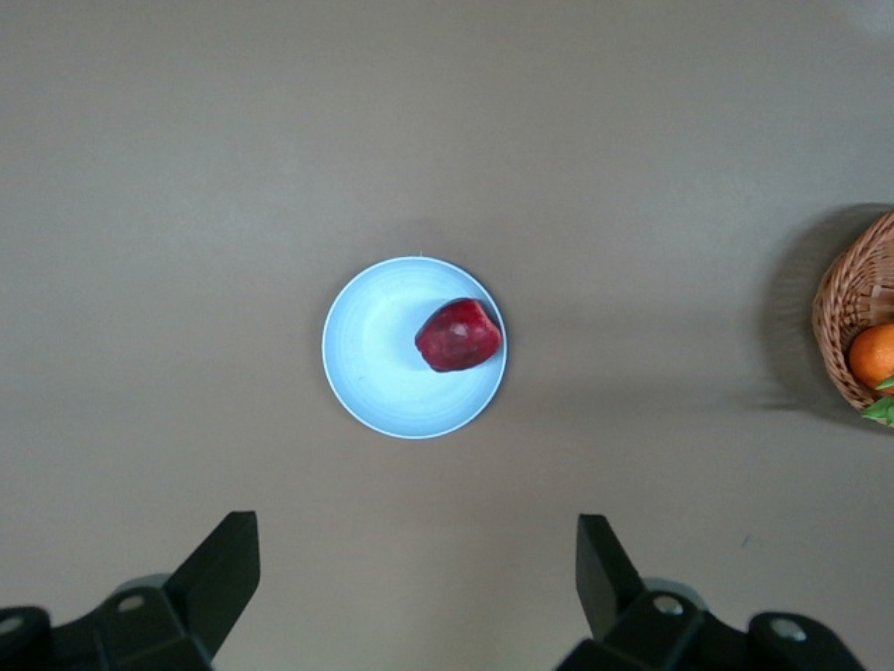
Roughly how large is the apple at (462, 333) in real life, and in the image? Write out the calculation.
Physical size: about 7.6 cm
Opposite edges: (427, 360), (487, 316)
Size in pixels = sqrt((487 - 427)^2 + (360 - 316)^2) = 74 px
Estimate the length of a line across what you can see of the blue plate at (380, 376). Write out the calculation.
Physical size: about 19.6 cm
Opposite edges: (414, 257), (414, 438)
Size in pixels = 438 - 257 = 181 px
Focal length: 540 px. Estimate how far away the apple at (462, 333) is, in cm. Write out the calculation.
Depth = focal length * physical size / size in pixels = 540 * 7.6 / 74 = 55.5 cm
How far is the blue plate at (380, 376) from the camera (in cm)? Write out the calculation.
Depth = focal length * physical size / size in pixels = 540 * 19.6 / 181 = 58.5 cm
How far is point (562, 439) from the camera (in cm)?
62.5
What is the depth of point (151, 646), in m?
0.090
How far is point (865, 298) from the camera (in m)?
0.577
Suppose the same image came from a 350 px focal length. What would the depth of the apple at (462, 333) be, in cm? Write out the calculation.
Depth = focal length * physical size / size in pixels = 350 * 7.6 / 74 = 35.9 cm
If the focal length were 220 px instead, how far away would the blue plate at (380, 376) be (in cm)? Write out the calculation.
Depth = focal length * physical size / size in pixels = 220 * 19.6 / 181 = 23.8 cm
